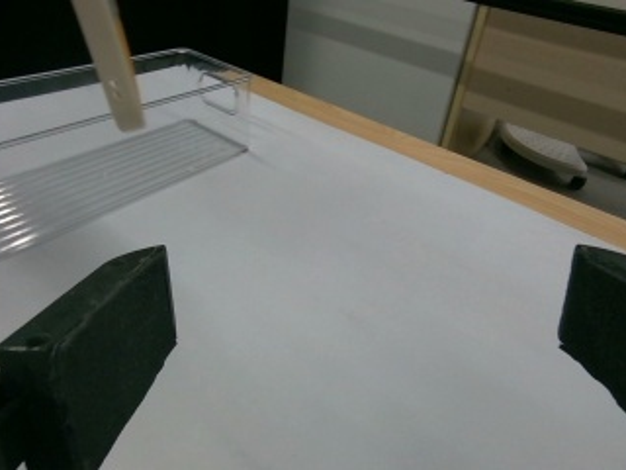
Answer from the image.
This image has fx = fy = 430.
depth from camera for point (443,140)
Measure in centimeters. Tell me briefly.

From where the picture was taken, point (443,140) is about 152.6 cm away.

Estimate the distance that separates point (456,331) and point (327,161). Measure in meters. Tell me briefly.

Between point (456,331) and point (327,161), the distance is 0.222 m.

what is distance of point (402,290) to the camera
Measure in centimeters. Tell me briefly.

In this image, the depth of point (402,290) is roughly 28.6 cm.

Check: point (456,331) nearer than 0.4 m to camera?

Yes.

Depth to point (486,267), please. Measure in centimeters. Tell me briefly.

From where the picture was taken, point (486,267) is about 31.2 cm away.

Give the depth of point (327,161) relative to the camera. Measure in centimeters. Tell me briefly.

The distance between the lens and point (327,161) is 42.2 cm.

